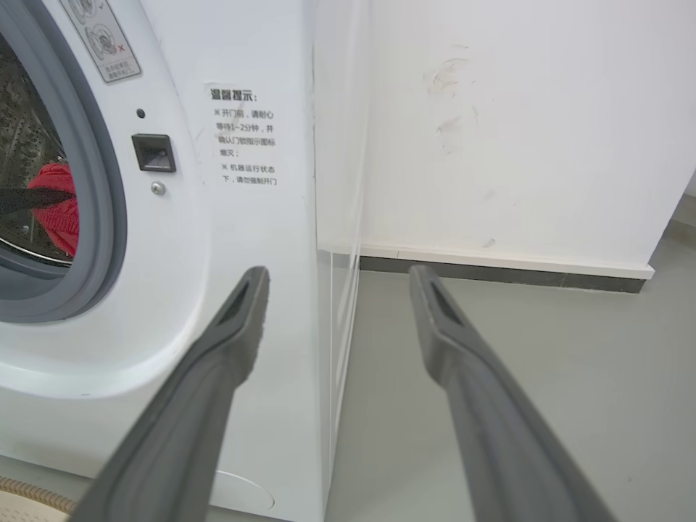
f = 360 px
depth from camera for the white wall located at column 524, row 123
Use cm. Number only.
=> 71.0
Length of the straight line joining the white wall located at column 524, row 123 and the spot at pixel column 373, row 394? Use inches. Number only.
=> 23.6
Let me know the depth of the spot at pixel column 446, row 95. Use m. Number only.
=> 0.703
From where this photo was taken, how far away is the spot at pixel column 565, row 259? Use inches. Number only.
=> 33.3
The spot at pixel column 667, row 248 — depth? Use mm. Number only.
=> 1048
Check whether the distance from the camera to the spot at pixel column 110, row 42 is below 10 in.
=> yes
